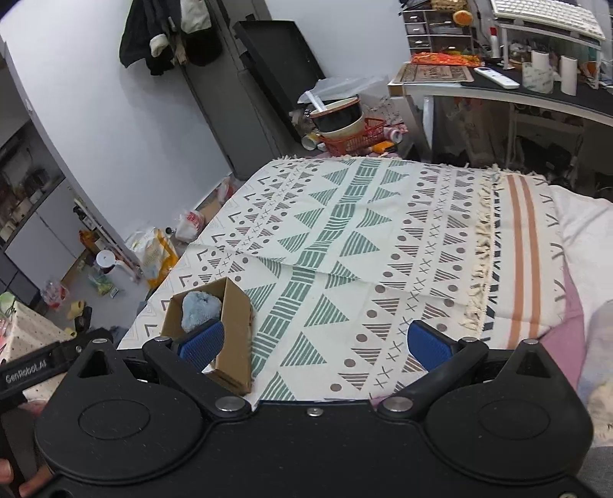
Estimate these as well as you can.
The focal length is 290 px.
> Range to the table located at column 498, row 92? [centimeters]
The depth is 46.3 cm.
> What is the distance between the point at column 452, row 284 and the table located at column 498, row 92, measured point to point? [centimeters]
Around 44.5 cm, point to point.
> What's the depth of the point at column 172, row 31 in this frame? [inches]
The depth is 37.5 in.
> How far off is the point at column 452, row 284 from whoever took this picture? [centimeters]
Roughly 44.7 cm.
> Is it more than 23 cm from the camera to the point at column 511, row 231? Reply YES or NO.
YES
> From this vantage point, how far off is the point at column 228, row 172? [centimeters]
Somewhere near 190.0 cm.
